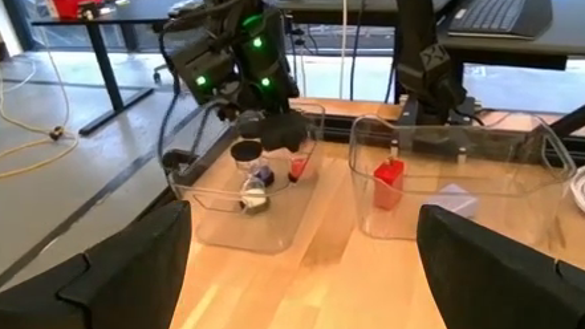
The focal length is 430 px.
Q: If I'm looking through this camera, how far away is pixel column 275, row 25? (Unit: metres)
A: 0.54m
Q: I want the one farther from the camera, pixel column 88, row 187 or pixel column 125, row 84.
A: pixel column 125, row 84
Q: Guess how far pixel column 158, row 57 is from the lens. (Unit: metres)
A: 4.05m
Q: Check whether the distance from the camera to pixel column 16, row 81 is below 2.4m.
A: nope
Q: Of pixel column 68, row 3 and pixel column 114, row 219, which lies nearer to the camera?
A: pixel column 114, row 219
